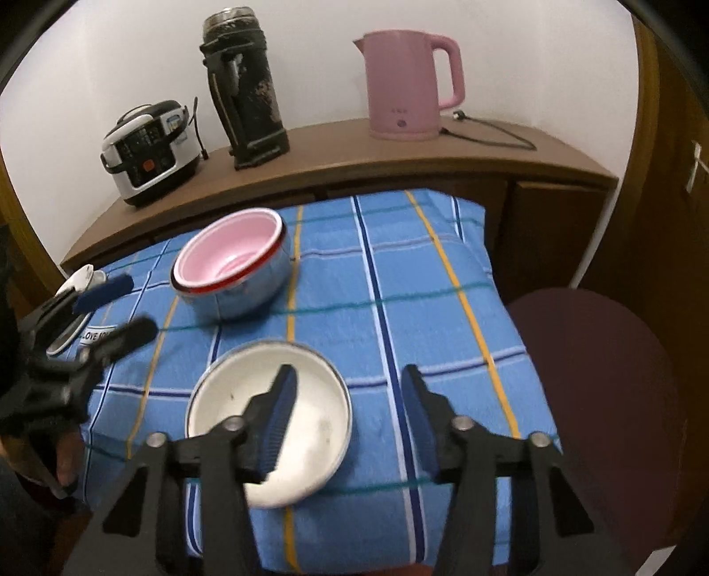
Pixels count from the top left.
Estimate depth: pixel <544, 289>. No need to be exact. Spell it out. forty centimetres
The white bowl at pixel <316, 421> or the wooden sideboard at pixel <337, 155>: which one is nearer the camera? the white bowl
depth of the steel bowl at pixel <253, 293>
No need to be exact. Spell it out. twenty-two centimetres
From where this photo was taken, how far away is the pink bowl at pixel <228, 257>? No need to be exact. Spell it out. twenty-nine centimetres
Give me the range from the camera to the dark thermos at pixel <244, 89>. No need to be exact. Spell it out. thirty-three centimetres
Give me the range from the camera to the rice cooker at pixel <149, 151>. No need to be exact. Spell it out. thirty-six centimetres
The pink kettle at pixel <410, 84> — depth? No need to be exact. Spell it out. thirty-six centimetres
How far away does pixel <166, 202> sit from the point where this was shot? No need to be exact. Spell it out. forty-one centimetres
